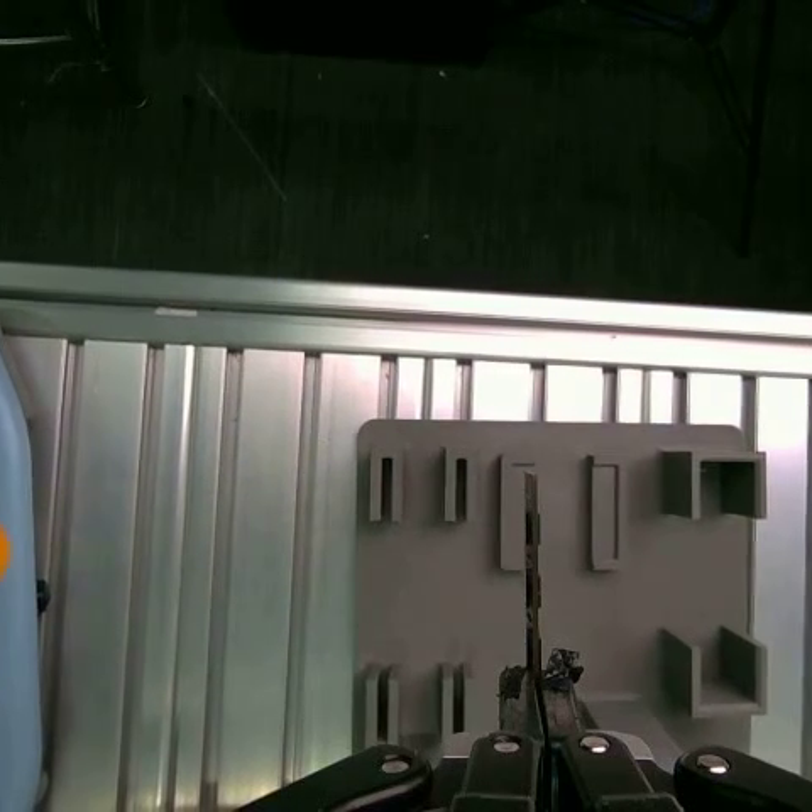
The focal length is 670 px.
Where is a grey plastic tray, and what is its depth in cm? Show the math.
Position in the image: (650, 508)
Endpoints: (357, 587), (749, 594)
Size in pixels = √((749 - 357)² + (594 - 587)²) = 392 px
Physical size ≈ 20.8 cm
Depth = focal length × physical size / size in pixels = 670 × 20.8 / 392 = 35.6 cm
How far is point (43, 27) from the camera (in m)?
1.110
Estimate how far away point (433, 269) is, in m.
1.173
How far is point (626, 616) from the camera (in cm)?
35.2
